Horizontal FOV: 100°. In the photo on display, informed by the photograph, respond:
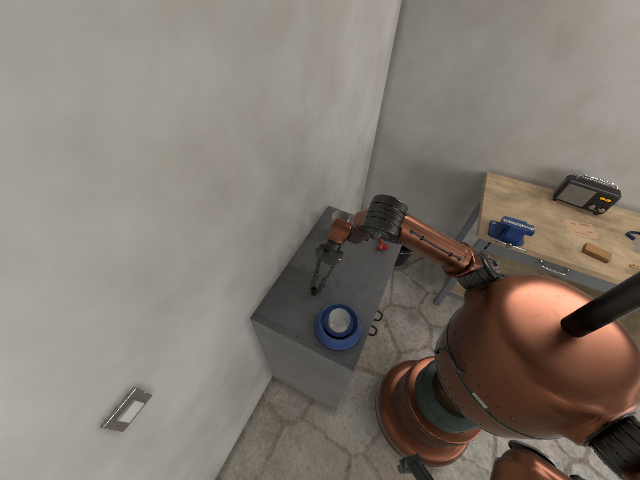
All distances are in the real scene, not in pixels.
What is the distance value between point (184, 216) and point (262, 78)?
37.6 cm

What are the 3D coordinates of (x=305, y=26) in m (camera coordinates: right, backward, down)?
(-0.039, -0.733, -0.577)

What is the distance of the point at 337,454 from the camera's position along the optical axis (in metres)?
1.526

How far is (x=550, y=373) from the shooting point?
23.99 inches

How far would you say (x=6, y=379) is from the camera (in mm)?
385

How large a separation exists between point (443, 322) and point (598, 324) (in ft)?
5.101

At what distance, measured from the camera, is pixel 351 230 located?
103.3 centimetres

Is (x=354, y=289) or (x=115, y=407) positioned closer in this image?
(x=115, y=407)

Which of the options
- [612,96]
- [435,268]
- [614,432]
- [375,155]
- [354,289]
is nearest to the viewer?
[614,432]

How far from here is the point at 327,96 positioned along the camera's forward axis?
101.6 cm

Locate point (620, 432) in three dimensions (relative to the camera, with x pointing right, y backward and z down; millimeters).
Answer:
(621, -560, 398)

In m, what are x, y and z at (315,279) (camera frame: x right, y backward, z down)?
(-0.019, -1.123, 0.164)

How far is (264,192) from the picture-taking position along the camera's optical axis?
848mm

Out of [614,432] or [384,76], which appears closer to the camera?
[614,432]

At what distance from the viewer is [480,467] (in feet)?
4.949

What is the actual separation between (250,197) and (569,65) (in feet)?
5.485

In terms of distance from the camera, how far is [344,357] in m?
1.000

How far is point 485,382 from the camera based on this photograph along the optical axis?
0.725m

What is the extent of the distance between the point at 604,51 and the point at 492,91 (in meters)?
0.436

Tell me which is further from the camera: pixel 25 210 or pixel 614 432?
pixel 614 432

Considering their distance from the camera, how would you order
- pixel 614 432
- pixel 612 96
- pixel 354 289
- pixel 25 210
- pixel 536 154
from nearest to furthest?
pixel 25 210 → pixel 614 432 → pixel 354 289 → pixel 612 96 → pixel 536 154

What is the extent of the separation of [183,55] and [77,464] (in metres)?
0.821

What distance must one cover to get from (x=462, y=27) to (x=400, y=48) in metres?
0.320
